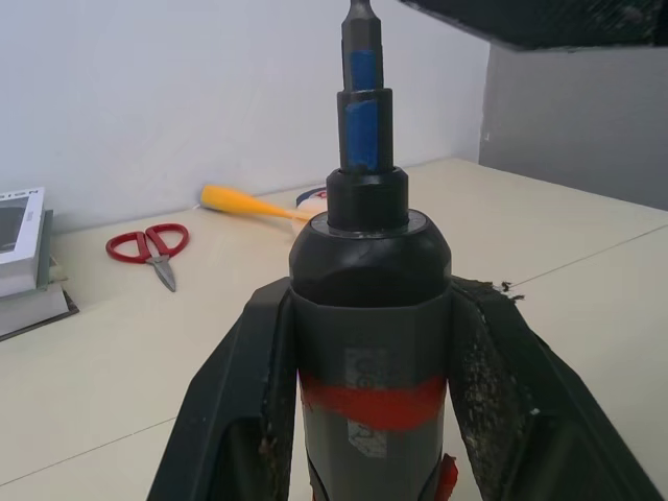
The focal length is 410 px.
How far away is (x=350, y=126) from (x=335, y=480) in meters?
0.076

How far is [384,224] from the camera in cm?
8.0

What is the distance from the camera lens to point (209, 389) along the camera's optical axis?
65 millimetres

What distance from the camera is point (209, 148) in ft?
1.938

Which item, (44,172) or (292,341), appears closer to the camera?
(292,341)

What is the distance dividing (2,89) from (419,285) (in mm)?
580

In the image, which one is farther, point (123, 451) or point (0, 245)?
point (0, 245)

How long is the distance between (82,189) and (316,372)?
565 millimetres

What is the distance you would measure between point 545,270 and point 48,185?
0.585 m

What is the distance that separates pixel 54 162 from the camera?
50.8cm

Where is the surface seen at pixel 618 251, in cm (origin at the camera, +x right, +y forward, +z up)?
(29.9, 43.0, 0.2)

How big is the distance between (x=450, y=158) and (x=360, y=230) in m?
0.788

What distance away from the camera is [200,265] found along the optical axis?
1.434ft

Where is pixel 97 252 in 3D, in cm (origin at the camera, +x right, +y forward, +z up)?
(-27.7, 47.8, 0.1)

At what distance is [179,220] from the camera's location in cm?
56.3

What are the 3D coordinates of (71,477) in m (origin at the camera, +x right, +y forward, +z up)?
(-0.138, 0.214, -0.118)

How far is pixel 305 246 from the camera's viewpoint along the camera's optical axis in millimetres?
82

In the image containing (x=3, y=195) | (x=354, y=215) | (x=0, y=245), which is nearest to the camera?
(x=354, y=215)

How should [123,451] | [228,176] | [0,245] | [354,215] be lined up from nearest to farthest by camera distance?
[354,215]
[123,451]
[0,245]
[228,176]

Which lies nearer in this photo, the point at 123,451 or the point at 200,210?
the point at 123,451

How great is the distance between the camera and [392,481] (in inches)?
3.50

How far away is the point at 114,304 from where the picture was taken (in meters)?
0.374
